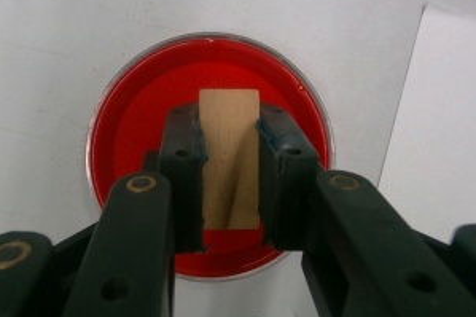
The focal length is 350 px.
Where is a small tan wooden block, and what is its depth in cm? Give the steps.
Location: (228, 105)
Opposite edges: (229, 90), (229, 228)
Apparent size = 228 - 90 = 138 px
Physical size ~ 3.8 cm
Distance from the camera = focal length * physical size / apparent size = 350 * 3.8 / 138 = 9.6 cm
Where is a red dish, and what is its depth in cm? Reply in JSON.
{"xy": [191, 62], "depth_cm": 10.9}
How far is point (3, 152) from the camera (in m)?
0.126
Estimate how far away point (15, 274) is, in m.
0.054
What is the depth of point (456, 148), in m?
0.120
